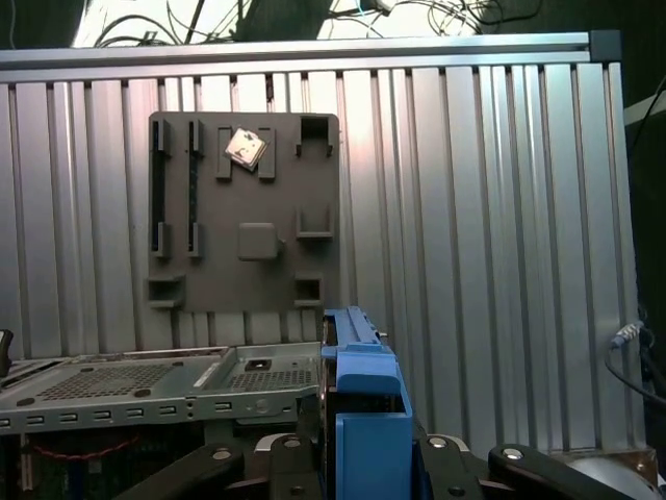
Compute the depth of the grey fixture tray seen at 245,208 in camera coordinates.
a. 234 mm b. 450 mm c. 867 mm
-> b. 450 mm
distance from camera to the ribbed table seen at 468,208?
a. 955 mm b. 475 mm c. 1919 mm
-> b. 475 mm
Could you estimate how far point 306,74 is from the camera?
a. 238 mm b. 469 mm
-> b. 469 mm
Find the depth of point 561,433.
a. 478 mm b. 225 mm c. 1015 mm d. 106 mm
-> a. 478 mm
